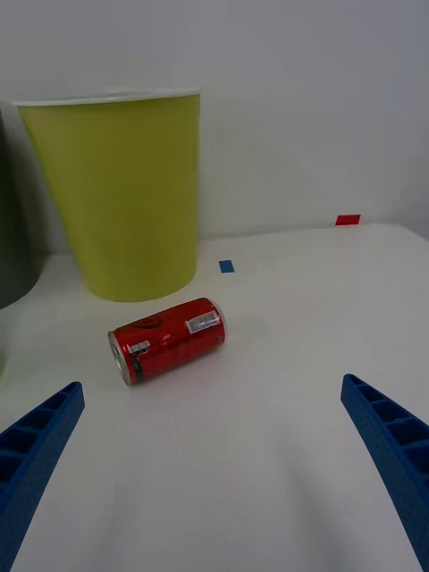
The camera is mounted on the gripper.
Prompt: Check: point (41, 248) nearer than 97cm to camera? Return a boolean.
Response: True

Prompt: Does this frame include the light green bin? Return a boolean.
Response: True

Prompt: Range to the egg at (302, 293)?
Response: I'd need a view that shows the egg, and this one doesn't.

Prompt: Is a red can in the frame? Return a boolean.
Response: True

